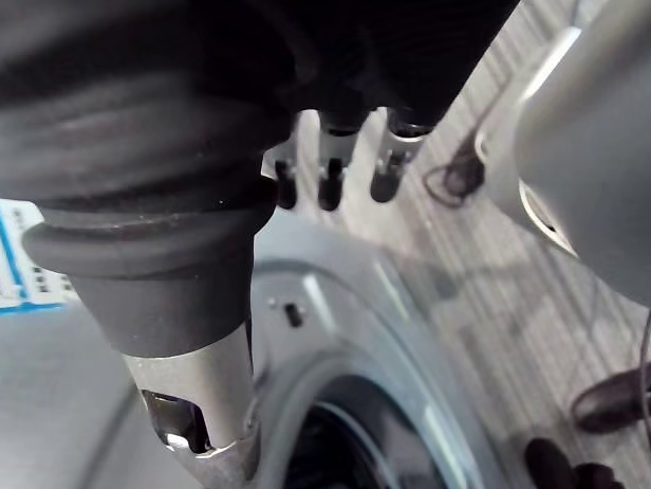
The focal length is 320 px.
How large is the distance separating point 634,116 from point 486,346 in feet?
1.618

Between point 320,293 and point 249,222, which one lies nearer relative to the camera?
point 249,222

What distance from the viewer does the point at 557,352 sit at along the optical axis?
1.716 ft

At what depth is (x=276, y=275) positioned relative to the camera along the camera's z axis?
25.8cm

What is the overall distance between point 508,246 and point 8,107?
62.9cm

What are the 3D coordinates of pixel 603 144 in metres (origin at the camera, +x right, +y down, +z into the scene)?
(0.147, -0.053, 0.171)

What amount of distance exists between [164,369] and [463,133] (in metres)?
0.645

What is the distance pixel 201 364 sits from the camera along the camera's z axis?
6.5 centimetres

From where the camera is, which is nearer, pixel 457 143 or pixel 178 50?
pixel 178 50

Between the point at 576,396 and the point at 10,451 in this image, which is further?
the point at 576,396

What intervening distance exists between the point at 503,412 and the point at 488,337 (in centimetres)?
12.8

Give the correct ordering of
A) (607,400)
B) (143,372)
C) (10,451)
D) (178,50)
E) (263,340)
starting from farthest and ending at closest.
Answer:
(607,400)
(263,340)
(10,451)
(143,372)
(178,50)

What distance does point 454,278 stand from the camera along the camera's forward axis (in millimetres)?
589

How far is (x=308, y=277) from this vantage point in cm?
29.6

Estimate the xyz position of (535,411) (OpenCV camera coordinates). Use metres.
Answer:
(0.349, 0.277, 0.530)

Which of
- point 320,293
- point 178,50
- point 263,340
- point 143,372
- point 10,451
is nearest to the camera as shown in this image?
point 178,50

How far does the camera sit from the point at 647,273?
0.607ft

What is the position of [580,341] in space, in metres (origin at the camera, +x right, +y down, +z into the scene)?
(0.408, 0.155, 0.512)

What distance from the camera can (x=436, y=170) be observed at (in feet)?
2.005

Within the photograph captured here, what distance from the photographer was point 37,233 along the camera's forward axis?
0.053 meters

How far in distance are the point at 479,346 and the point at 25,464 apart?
0.606 meters

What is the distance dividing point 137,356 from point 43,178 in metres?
0.036

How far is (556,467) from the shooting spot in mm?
486
